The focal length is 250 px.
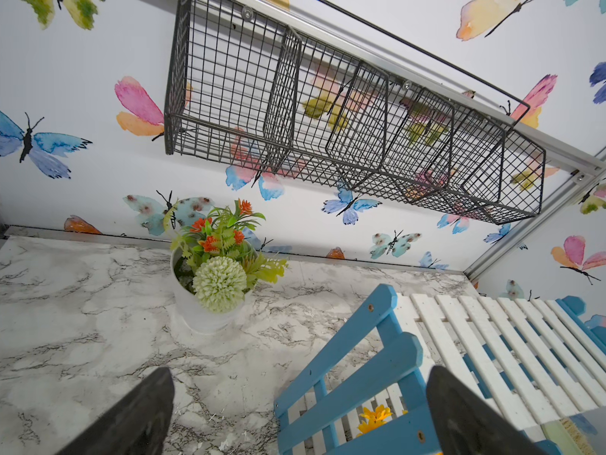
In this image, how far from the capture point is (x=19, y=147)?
359 mm

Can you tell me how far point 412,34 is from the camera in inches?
14.85

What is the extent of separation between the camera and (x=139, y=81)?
1.126 feet

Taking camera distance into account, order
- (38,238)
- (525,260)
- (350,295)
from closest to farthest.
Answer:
(38,238)
(350,295)
(525,260)

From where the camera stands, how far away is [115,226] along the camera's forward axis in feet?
1.57

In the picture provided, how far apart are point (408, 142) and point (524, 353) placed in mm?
362

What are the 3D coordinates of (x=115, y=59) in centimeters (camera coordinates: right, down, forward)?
(-24.1, -20.1, 32.2)

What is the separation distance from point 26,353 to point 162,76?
0.38 meters

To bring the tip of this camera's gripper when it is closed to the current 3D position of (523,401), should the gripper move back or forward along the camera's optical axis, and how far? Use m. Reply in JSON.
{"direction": "forward", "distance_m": 0.106}

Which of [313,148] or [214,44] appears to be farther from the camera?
[313,148]

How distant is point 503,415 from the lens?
0.18 metres

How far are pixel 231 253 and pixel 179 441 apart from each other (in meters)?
0.23

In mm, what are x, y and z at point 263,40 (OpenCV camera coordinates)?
(-51, -219, 321)

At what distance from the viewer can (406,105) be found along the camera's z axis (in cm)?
42.9

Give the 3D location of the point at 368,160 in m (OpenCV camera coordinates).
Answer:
(0.120, -0.114, 0.473)

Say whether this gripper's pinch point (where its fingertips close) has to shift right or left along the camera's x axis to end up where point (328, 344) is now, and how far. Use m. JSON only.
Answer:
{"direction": "right", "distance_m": 0.030}

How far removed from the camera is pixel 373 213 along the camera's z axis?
2.013 feet

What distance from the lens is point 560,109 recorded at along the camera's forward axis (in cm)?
52.8

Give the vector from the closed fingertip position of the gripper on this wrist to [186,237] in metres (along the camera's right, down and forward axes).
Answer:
(-0.154, -0.039, 0.243)

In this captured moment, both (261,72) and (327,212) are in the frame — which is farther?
(327,212)

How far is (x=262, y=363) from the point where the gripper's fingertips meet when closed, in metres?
0.36

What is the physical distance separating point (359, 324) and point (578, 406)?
0.625ft

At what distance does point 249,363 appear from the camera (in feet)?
1.33

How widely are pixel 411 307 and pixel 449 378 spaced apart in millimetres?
147

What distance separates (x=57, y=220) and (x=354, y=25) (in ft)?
1.88

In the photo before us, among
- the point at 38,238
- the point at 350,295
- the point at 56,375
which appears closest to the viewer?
the point at 56,375
